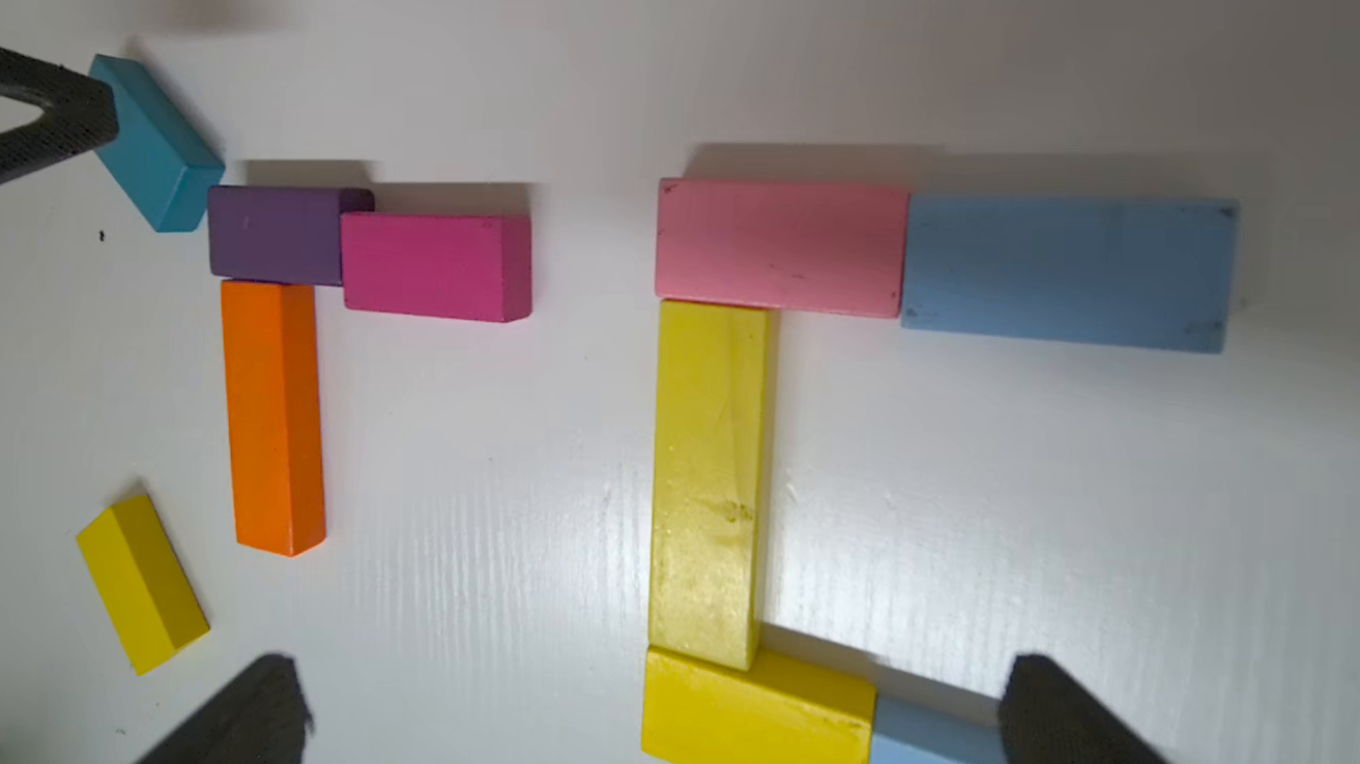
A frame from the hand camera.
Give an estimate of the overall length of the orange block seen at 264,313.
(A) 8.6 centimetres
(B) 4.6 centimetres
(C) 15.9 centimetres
A
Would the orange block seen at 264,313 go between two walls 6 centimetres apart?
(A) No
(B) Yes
B
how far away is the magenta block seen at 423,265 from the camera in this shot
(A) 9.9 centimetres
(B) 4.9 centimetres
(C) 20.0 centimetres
C
